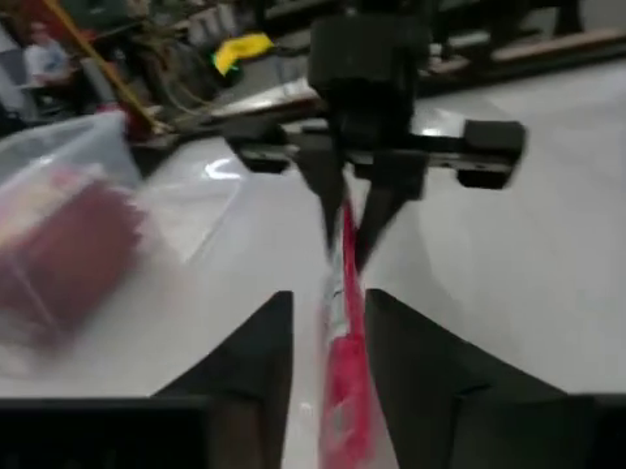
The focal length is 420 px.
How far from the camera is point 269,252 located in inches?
17.05

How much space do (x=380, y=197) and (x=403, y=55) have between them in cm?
7.9

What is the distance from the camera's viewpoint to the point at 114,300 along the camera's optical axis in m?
0.432

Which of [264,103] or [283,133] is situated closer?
[283,133]

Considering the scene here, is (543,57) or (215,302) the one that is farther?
(543,57)

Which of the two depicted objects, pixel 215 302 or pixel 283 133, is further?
pixel 215 302

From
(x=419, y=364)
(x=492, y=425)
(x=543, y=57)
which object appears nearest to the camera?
(x=492, y=425)

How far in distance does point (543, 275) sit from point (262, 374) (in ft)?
1.003

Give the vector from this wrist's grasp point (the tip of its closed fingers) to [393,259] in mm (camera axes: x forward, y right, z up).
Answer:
(262, 64, -2)

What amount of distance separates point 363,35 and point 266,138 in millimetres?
88

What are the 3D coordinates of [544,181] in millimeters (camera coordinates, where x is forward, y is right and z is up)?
(408, 219, 50)

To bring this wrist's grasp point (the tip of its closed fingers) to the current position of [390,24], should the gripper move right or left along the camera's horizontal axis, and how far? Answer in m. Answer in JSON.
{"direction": "right", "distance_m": 0.035}

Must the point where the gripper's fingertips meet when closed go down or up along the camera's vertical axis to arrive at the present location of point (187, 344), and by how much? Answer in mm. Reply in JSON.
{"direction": "down", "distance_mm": 73}

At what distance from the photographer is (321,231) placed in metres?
0.441

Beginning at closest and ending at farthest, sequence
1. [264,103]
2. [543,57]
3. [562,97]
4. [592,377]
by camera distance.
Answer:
1. [592,377]
2. [562,97]
3. [543,57]
4. [264,103]

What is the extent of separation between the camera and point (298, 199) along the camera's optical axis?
507mm

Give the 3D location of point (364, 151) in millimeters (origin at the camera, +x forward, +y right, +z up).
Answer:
(264, 32, 51)

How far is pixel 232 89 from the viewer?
199.33 inches

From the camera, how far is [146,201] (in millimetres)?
485

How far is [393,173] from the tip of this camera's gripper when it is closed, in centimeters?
15.9

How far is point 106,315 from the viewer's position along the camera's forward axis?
1.351ft

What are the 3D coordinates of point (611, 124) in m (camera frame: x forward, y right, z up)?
(0.459, 0.316, 0.117)

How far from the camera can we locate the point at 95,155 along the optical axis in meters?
0.406

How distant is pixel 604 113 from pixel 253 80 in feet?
16.551

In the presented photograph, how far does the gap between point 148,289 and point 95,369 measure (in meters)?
0.100

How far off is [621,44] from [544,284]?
0.481 m

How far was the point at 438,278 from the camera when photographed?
34.0cm
